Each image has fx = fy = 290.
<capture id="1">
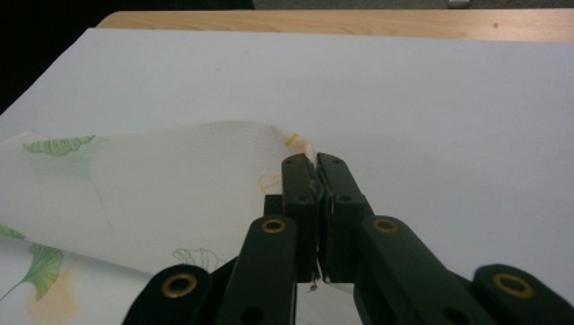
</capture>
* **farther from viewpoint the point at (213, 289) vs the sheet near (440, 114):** the sheet near (440, 114)
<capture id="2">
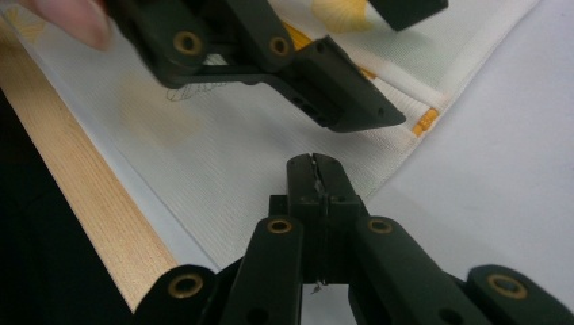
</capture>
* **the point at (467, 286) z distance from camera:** 2 in
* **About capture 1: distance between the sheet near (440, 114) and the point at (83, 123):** 13 in
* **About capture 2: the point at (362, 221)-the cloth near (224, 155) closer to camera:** the point at (362, 221)
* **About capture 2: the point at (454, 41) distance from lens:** 5 in
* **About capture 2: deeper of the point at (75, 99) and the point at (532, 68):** the point at (75, 99)
